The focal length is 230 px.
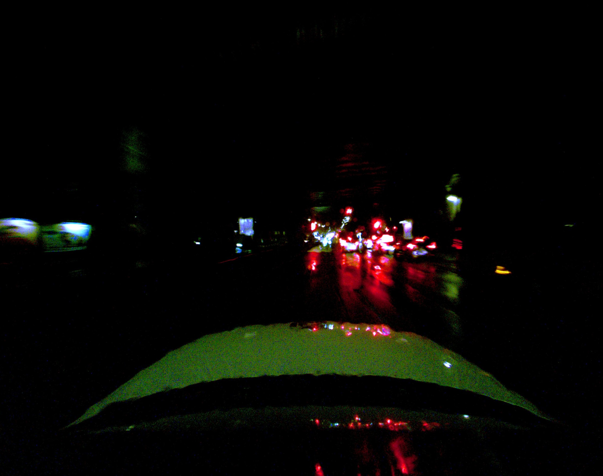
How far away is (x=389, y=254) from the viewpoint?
66.2ft

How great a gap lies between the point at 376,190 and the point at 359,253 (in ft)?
24.7

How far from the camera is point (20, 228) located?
17.5 m

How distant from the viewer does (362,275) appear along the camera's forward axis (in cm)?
937

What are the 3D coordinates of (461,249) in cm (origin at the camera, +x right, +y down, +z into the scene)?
(504, 43, 731)

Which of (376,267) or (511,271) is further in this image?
(376,267)

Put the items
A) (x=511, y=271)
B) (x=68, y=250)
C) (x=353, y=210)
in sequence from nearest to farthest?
1. (x=511, y=271)
2. (x=68, y=250)
3. (x=353, y=210)

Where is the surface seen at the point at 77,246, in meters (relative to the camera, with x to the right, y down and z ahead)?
(-21.68, 0.92, 21.44)

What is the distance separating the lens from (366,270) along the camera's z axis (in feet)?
34.5

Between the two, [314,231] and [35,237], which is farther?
[314,231]

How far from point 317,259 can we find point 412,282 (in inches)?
336

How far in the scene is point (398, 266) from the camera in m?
11.9

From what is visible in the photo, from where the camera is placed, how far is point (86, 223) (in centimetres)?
2216

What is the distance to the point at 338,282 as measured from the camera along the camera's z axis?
7826mm

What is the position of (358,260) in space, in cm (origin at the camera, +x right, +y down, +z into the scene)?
(542, 246, 2315)

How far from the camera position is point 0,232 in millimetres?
16483

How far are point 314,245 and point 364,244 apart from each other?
447 inches

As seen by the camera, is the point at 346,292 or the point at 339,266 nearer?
the point at 346,292

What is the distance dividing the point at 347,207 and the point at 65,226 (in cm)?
2809

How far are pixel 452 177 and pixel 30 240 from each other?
31980 millimetres

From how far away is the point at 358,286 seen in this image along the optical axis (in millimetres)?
7165

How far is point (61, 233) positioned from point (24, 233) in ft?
8.15

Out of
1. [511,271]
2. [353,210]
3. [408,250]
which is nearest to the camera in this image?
[511,271]
